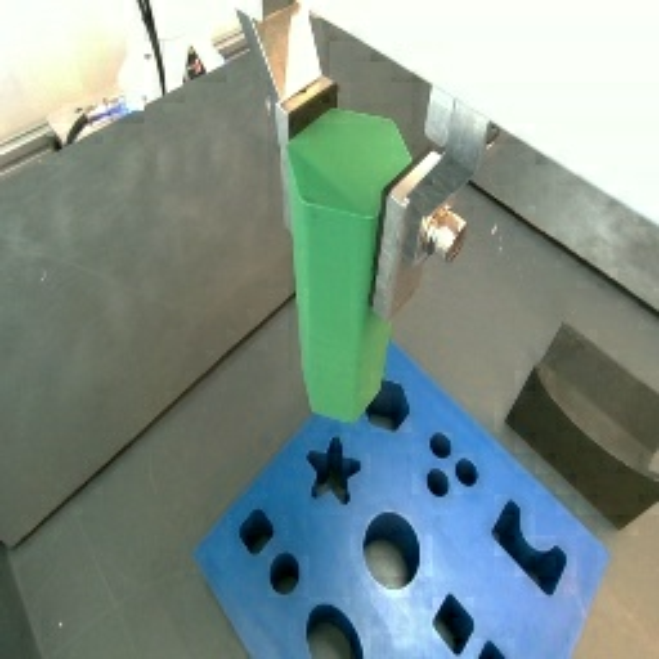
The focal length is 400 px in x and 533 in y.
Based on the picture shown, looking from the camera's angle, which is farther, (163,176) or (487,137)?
(163,176)

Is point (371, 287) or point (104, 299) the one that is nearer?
point (371, 287)

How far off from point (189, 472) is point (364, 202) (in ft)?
1.094

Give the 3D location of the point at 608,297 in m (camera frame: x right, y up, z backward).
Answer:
(0.365, 0.033, -0.507)

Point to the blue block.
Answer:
(292, 580)

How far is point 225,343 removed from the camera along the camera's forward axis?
17.73 inches

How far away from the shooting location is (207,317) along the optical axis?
17.22 inches

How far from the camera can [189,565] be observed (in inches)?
13.78

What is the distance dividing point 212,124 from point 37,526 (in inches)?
13.23

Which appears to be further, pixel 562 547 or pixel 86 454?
pixel 86 454

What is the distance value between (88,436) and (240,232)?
0.218 meters

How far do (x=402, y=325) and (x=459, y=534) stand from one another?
20.9cm

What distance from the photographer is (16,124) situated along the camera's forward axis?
2.163 ft

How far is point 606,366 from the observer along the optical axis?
14.96 inches

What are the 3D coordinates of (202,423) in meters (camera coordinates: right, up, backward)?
(-0.124, -0.071, -0.417)

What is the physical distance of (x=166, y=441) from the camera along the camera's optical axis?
0.407 metres

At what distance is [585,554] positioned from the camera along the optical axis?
309 mm

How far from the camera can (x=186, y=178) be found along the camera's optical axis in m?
0.418
